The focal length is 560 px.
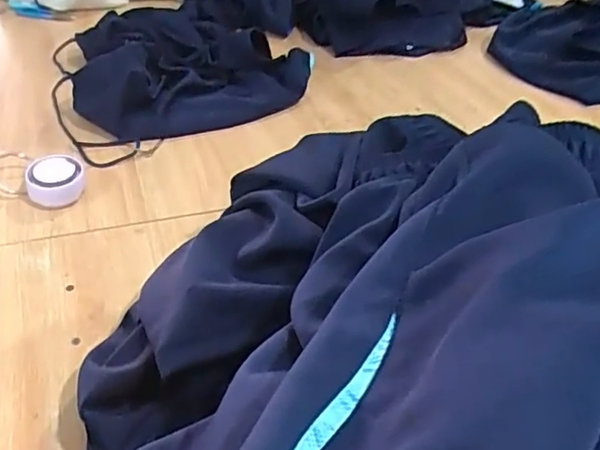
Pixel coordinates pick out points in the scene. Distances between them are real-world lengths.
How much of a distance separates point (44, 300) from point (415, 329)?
37.7 cm

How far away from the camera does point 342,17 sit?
0.939 meters

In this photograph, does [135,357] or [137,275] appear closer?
[135,357]

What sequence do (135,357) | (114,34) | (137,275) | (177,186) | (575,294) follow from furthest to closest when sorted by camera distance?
(114,34) → (177,186) → (137,275) → (135,357) → (575,294)

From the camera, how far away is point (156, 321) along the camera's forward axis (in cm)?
40.0

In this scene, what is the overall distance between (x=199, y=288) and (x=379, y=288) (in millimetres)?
151

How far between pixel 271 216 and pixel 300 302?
113mm

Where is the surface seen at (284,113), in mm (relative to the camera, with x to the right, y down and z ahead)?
(-29, -157, 799)

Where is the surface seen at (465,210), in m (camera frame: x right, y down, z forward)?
(0.080, -0.007, 0.309)

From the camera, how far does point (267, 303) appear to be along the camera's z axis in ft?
1.271

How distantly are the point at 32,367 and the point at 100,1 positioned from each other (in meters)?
0.850

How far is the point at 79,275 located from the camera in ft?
1.751

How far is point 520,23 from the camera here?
3.227 feet

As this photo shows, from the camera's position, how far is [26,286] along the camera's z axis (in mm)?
509

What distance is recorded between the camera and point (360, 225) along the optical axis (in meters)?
0.375

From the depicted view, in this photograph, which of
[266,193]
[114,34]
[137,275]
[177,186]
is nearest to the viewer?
[266,193]

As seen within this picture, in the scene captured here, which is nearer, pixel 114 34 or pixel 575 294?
pixel 575 294

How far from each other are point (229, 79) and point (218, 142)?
0.154 meters

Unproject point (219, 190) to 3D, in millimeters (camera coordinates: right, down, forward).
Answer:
(-96, -40, 641)

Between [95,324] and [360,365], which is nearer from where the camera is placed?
[360,365]

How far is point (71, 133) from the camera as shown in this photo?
2.390ft

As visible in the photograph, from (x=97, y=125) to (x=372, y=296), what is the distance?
581mm

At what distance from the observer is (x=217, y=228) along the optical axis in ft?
1.546
